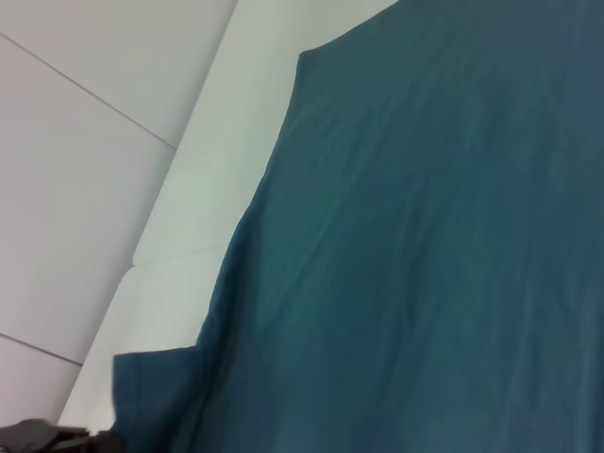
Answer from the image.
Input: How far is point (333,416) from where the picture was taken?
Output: 419 millimeters
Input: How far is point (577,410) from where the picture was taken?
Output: 298 millimeters
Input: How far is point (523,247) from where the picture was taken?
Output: 371 millimeters
